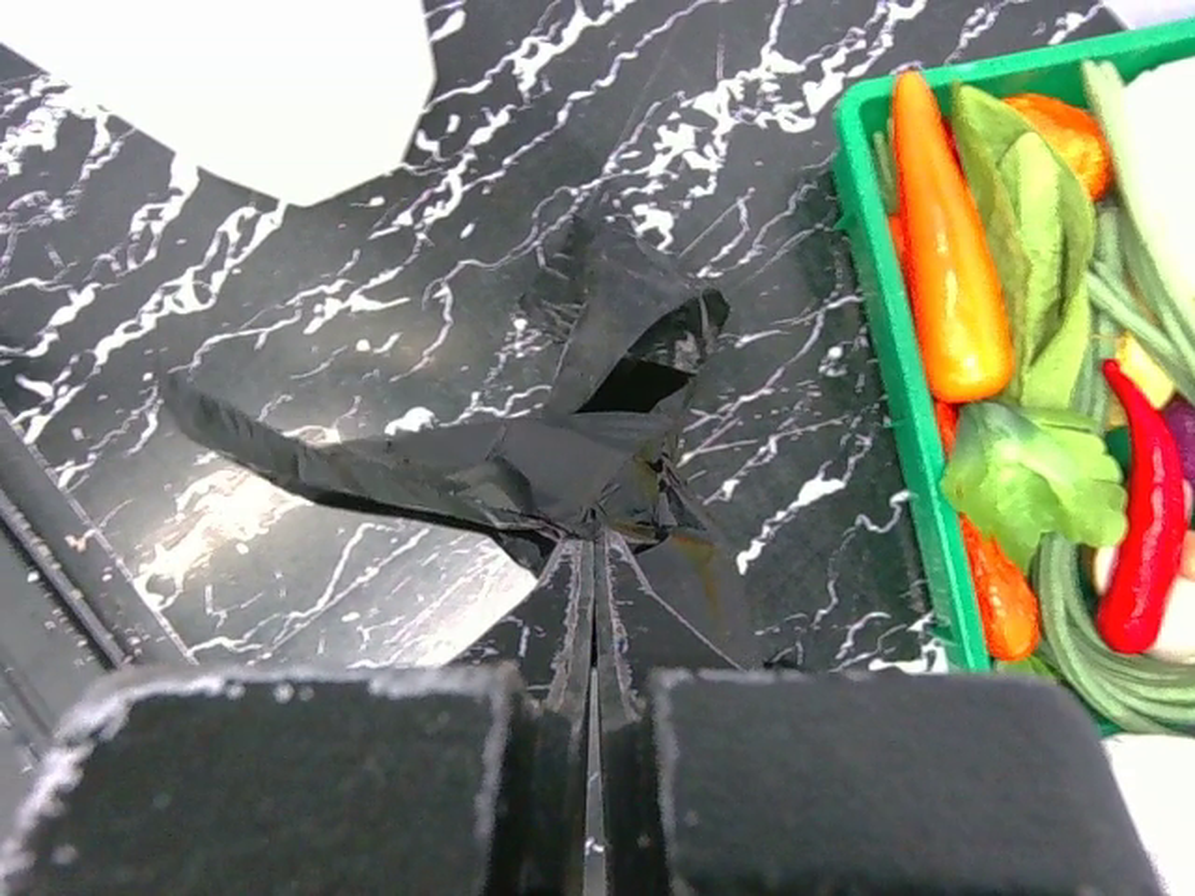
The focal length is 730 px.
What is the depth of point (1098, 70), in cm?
39.4
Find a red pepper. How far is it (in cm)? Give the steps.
Position in the image: (1130, 611)
Edges: (1139, 652), (1146, 401)
Size in the image = sqrt((1146 - 1139)^2 + (652 - 401)^2) = 251 px
Actual size ≈ 13.5 cm
Depth = focal length * actual size / size in the image = 730 * 13.5 / 251 = 39.3 cm
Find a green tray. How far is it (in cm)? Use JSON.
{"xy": [1048, 70], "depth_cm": 40.0}
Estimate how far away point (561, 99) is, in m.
0.457
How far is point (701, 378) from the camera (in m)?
0.447
